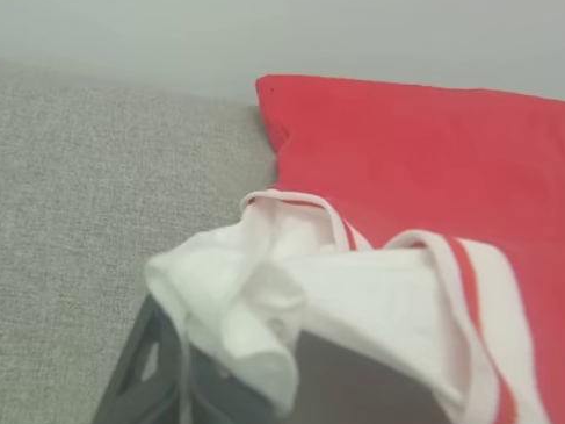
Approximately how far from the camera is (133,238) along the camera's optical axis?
20.5 cm

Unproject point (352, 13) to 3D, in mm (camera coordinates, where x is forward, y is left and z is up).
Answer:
(460, -51, 151)

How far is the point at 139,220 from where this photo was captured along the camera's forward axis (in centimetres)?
21.4

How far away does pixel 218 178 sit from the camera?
0.250 metres

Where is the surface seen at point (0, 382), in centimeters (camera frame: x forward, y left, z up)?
(14.8, 8.0, -4.8)

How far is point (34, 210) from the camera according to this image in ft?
0.666

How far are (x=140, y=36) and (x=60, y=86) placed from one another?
0.185 metres

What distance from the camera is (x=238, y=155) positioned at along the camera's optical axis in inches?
10.67

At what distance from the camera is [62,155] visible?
234 millimetres

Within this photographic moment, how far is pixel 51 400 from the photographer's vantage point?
0.148m

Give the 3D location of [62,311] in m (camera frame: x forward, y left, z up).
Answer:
(0.171, 0.070, -0.032)

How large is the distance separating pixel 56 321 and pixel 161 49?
13.21 inches

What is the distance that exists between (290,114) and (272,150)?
1.37 inches

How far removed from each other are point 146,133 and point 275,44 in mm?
231

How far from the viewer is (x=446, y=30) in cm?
47.9

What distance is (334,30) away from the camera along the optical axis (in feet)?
1.534
